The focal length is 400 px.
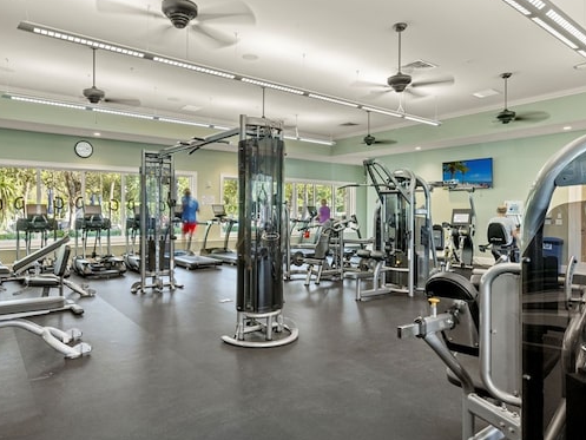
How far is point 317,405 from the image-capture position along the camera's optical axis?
2.71 metres

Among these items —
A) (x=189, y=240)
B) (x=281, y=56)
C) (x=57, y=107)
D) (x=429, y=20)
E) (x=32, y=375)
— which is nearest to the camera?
(x=32, y=375)

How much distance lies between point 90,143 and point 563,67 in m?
9.84

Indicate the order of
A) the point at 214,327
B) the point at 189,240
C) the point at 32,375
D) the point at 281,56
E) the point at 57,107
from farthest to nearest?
the point at 189,240 → the point at 57,107 → the point at 281,56 → the point at 214,327 → the point at 32,375

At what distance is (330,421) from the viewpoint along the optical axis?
8.21 feet

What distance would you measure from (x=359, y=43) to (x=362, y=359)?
452 cm

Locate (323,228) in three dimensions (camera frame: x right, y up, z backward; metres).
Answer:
(0.56, -0.15, -7.55)

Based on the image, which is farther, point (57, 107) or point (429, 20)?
point (57, 107)

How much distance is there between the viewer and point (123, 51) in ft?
14.9

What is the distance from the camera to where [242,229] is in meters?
4.12

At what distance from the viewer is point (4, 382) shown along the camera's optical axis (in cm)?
293

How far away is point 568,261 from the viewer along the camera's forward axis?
1.39 metres

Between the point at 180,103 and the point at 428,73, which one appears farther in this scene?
the point at 180,103

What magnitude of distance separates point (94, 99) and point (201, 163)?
16.2 feet

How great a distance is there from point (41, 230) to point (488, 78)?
29.9ft

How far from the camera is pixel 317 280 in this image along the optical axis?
713 cm

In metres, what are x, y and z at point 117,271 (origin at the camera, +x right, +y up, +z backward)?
(-3.53, -1.04, -7.96)

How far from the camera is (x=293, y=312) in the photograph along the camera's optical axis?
5.21 metres

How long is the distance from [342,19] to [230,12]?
1.44 m

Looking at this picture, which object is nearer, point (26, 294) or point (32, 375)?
point (32, 375)

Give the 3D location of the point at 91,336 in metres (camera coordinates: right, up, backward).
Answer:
(-2.07, -1.20, -4.05)

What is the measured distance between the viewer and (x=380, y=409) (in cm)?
265

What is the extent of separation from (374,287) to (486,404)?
446 cm
